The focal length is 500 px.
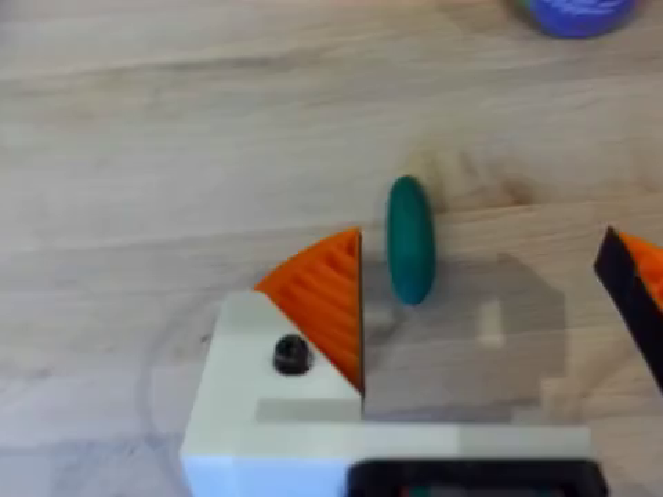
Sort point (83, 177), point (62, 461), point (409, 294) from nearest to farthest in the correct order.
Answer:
point (409, 294) < point (62, 461) < point (83, 177)

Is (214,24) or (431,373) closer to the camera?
(431,373)

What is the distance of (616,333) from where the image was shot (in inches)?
13.94

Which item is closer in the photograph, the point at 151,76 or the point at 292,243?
the point at 292,243

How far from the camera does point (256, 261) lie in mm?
389

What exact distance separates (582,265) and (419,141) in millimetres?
157

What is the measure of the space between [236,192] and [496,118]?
0.217 m

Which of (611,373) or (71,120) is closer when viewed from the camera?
(611,373)

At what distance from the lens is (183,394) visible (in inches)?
14.71

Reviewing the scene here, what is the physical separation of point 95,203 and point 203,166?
3.50 inches

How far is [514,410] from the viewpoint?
348mm

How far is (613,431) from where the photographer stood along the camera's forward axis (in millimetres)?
340

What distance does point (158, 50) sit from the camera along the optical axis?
43.7 centimetres

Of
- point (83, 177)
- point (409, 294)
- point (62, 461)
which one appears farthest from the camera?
point (83, 177)

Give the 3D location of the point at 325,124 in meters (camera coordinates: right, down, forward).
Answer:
(-0.005, -0.101, 0.413)

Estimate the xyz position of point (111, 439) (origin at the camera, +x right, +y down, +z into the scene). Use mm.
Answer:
(-159, 138, 372)

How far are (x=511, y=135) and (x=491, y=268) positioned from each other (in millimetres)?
110

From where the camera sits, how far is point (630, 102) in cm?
39.5

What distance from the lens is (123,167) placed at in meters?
0.416

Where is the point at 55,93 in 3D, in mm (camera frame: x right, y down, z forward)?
(-228, -129, 432)

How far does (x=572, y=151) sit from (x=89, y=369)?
0.406 m

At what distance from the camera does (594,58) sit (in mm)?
404

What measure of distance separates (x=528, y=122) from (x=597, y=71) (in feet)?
0.245
